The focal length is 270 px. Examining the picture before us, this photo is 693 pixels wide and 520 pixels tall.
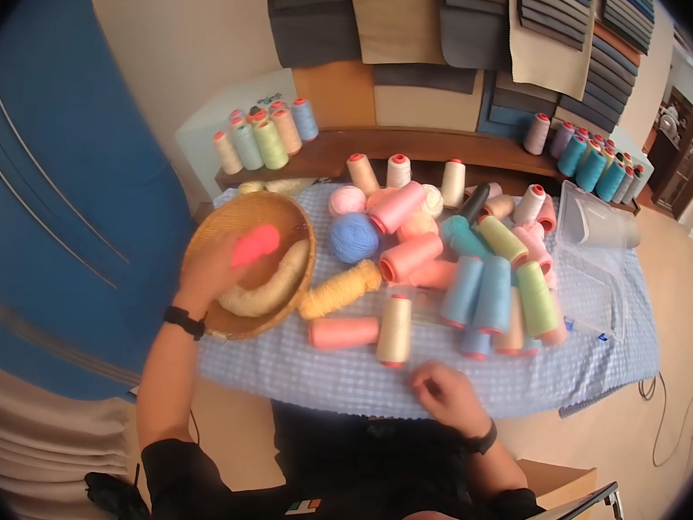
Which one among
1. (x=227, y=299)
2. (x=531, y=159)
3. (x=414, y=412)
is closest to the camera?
(x=414, y=412)

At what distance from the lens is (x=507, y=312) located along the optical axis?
0.337 metres

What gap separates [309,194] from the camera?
63.0 centimetres

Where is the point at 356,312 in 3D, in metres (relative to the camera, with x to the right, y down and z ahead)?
(0.017, 0.094, 0.475)

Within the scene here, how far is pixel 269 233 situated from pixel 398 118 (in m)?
0.435

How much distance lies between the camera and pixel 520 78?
366 mm

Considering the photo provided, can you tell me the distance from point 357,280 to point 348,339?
99 mm

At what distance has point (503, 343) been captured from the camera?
1.177 feet

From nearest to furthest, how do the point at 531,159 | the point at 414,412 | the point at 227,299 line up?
1. the point at 414,412
2. the point at 227,299
3. the point at 531,159

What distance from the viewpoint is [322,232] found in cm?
57.7

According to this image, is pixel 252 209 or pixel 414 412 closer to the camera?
pixel 414 412

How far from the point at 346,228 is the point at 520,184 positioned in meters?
0.446

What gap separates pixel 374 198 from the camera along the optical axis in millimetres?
524

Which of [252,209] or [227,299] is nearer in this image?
[227,299]

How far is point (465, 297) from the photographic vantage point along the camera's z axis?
0.381 metres

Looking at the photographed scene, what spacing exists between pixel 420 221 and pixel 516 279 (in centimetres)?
20.1

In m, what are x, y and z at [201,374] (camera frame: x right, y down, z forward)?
(-0.286, 0.227, 0.439)

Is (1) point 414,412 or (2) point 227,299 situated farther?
(2) point 227,299

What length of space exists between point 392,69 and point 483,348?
588 mm

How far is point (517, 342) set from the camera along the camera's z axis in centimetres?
35.0

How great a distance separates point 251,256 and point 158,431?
13.26 inches

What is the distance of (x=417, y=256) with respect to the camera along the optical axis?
409mm

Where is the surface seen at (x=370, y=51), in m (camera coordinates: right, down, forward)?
(0.054, -0.437, 0.437)
